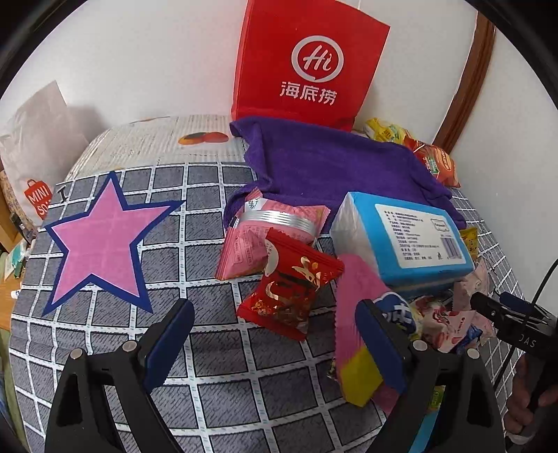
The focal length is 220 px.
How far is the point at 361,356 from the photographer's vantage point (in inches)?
3.90

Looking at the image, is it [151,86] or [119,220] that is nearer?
[119,220]

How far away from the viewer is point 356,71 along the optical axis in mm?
253

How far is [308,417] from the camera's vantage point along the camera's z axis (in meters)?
0.111

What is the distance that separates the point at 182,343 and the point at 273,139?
0.305m

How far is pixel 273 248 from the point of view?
136 mm

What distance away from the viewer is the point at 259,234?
0.149 m

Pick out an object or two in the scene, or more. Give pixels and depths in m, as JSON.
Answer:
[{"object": "checked sheet", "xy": [216, 383], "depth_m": 0.117}, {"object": "red foil packet", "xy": [289, 285], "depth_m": 0.135}]

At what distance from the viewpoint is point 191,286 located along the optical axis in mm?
159

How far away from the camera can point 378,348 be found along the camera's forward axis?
77mm

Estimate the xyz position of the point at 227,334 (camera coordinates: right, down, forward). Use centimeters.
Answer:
(-3.4, 6.7, 14.1)

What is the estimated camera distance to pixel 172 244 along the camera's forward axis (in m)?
0.177

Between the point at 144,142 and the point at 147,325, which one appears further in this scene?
the point at 144,142

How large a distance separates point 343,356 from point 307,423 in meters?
0.061

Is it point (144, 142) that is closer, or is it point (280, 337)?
point (280, 337)

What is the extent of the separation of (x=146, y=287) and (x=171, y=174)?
0.480 feet

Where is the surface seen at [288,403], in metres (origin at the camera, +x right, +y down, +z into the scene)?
(0.009, 0.111, 0.117)

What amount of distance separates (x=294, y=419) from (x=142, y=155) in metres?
0.353
